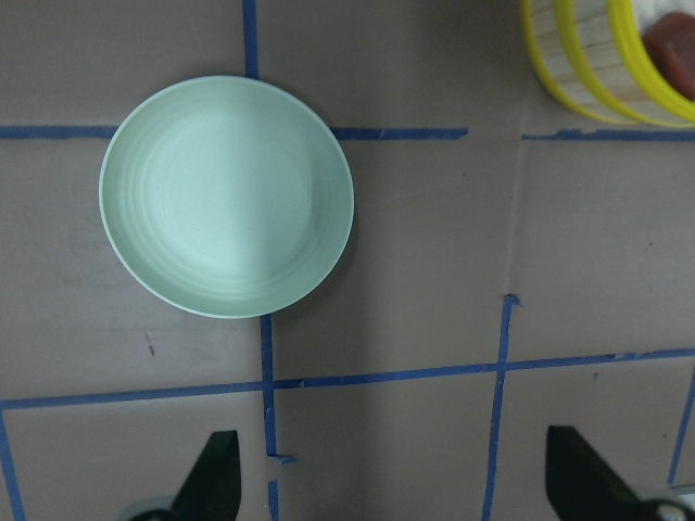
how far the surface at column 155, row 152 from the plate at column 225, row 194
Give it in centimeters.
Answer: 6.3 centimeters
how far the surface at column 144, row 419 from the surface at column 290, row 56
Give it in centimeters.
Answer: 35.6 centimeters
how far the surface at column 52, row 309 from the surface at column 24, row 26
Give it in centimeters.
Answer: 22.5 centimeters
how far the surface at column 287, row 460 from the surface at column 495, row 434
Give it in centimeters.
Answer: 22.9 centimeters
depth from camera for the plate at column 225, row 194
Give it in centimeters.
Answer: 42.7 centimeters
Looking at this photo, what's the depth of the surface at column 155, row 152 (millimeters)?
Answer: 404 millimeters
